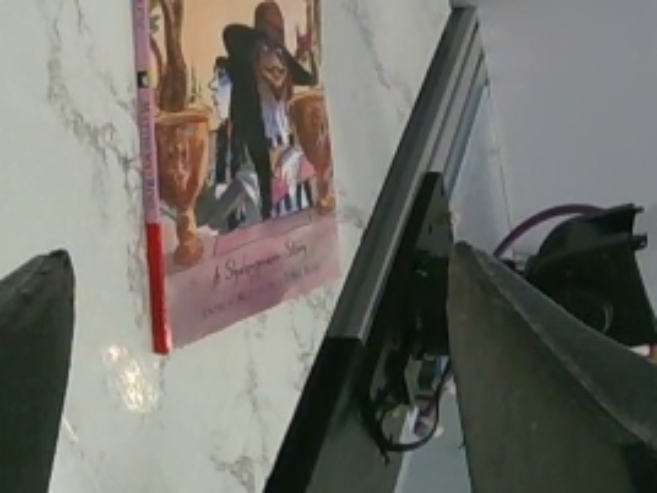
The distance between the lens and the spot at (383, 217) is 58.7 centimetres.
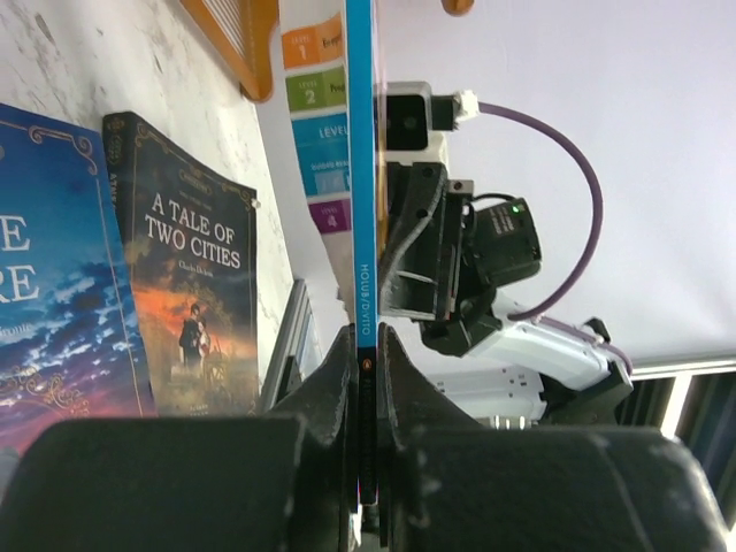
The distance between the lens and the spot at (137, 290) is 26.4 centimetres.
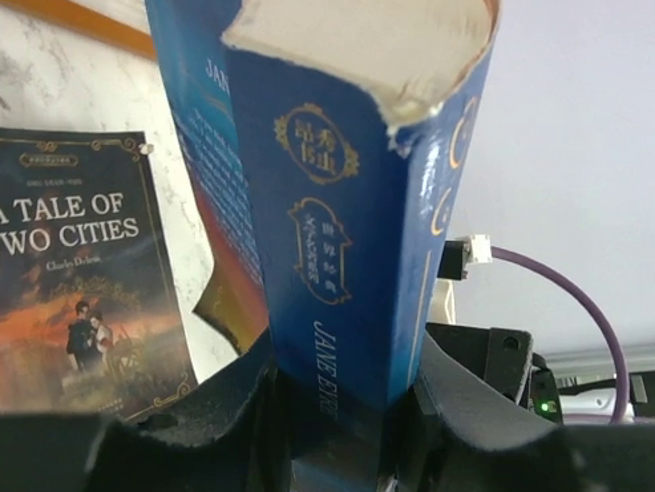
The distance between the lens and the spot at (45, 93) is 38.5 centimetres.
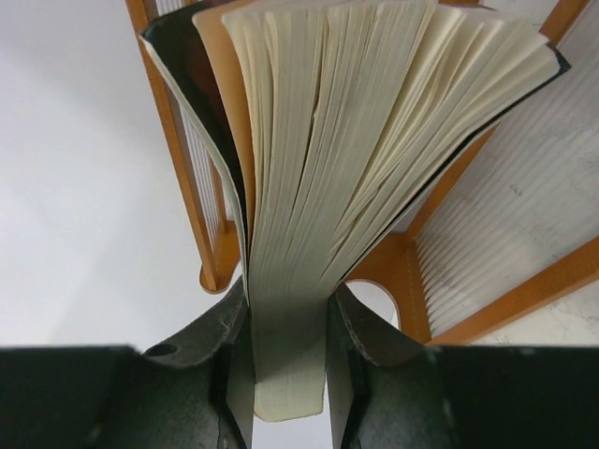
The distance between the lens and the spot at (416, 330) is 46.2 centimetres.
